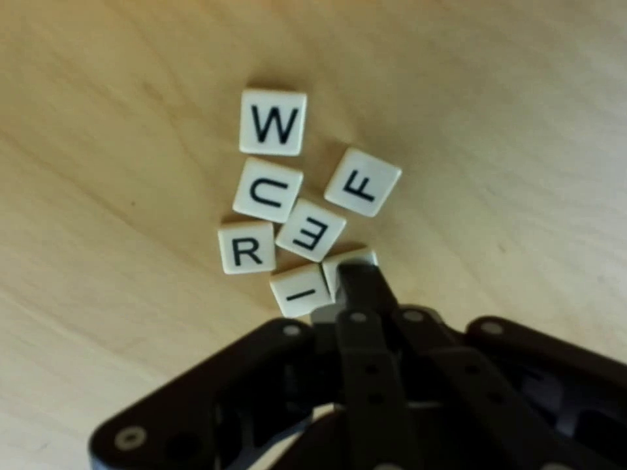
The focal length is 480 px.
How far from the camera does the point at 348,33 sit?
0.14 metres

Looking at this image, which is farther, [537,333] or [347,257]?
[347,257]

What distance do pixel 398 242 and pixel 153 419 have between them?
108 mm

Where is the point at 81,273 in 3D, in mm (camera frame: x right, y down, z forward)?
(-82, 14, 164)

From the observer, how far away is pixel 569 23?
5.58 inches

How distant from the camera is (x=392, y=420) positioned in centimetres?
8.3

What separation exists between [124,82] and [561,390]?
0.14 metres

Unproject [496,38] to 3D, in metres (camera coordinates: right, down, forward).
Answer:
(0.051, -0.056, 0.141)

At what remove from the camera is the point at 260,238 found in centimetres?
15.9

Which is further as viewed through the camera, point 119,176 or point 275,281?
point 275,281

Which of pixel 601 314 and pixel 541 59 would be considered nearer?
pixel 541 59

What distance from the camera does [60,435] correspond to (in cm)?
20.4

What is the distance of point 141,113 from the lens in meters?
0.14

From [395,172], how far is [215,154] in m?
0.06

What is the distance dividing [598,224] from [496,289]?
0.133 feet

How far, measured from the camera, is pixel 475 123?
0.15 meters

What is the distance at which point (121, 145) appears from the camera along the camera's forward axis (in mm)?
143
